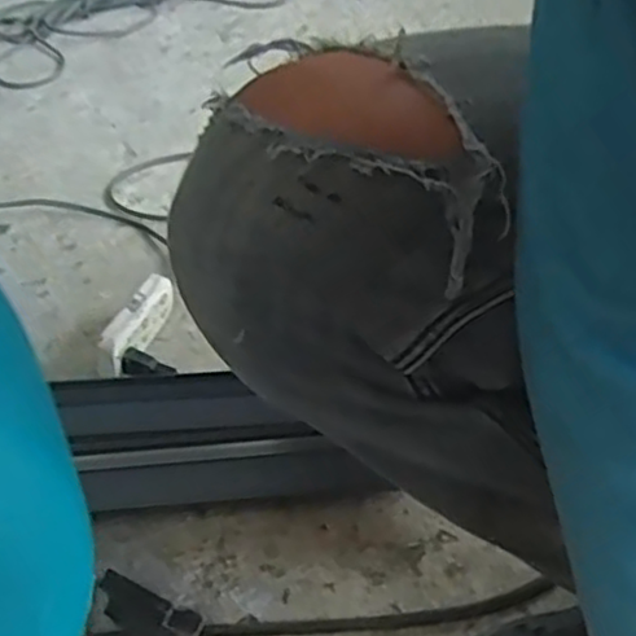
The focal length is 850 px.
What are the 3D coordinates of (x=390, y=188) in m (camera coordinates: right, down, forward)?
(0.025, -0.044, 0.297)

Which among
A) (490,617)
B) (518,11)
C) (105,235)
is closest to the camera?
(490,617)

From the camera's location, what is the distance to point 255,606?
1.997 feet

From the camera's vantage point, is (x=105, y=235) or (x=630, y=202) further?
(x=105, y=235)

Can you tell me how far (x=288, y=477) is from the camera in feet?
2.155

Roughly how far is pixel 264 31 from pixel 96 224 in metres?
0.625

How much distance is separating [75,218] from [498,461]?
2.539 feet

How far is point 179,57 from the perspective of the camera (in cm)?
141.4

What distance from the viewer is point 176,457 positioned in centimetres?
65.3

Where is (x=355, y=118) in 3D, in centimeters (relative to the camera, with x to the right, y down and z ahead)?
(1.3, -7.0, 30.5)

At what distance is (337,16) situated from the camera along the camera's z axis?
1490 millimetres

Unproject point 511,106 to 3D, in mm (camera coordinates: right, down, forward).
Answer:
(68, -74, 310)

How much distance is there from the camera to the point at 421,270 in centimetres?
30.8

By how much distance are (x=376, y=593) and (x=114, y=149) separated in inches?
30.88

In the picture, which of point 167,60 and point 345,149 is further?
point 167,60

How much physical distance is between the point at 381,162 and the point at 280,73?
6.6 cm

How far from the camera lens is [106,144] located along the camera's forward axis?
3.918 ft

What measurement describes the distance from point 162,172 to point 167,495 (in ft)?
1.893

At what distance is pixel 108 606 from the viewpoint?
594 mm

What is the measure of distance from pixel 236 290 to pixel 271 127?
0.058 meters

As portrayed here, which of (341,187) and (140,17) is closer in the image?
(341,187)

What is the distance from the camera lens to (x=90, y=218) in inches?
40.57

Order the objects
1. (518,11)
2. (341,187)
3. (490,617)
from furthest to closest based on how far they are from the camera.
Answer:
(518,11) > (490,617) > (341,187)
